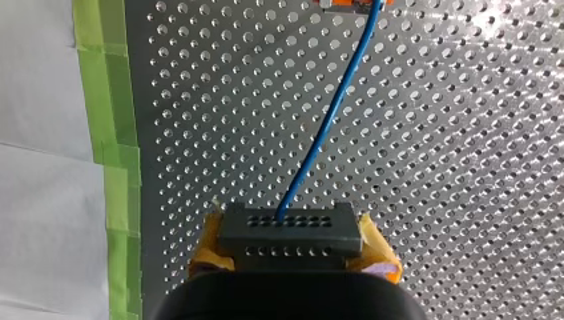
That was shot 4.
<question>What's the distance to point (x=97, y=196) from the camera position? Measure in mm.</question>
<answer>I'd say 455 millimeters.</answer>
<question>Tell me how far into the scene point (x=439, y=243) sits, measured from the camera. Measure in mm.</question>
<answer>Approximately 443 millimeters.</answer>
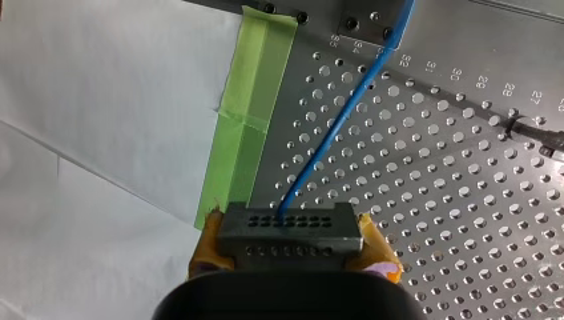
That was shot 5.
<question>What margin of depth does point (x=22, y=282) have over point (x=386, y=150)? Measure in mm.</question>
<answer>Point (x=22, y=282) is farther by 180 millimeters.</answer>
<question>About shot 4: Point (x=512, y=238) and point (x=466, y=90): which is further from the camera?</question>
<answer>Point (x=512, y=238) sits farther back.</answer>
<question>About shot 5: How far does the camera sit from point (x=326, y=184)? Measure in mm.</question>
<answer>About 359 millimeters.</answer>
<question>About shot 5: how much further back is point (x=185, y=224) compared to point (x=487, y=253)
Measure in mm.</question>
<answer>That's about 78 millimeters.</answer>
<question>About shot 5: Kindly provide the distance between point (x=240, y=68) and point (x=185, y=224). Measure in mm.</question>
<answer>It comes to 167 millimeters.</answer>
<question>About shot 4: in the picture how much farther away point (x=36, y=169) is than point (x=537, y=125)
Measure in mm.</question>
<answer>Approximately 66 millimeters.</answer>
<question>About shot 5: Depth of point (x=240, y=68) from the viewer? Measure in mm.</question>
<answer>The depth is 361 millimeters.</answer>
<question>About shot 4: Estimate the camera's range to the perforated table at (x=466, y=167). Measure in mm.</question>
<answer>It's 403 millimeters away.</answer>
